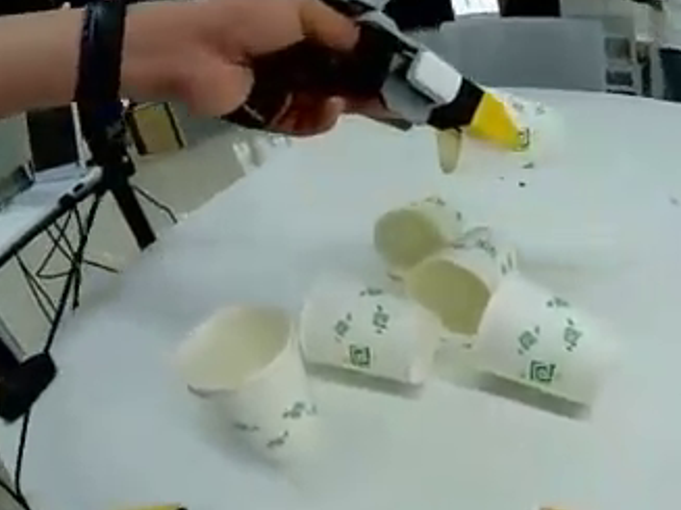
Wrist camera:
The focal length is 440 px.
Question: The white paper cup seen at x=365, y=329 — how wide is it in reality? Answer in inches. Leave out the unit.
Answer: 2.3

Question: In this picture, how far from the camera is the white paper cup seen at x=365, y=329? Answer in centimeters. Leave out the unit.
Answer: 29.0

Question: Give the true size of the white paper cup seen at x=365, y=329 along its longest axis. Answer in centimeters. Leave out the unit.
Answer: 9.4

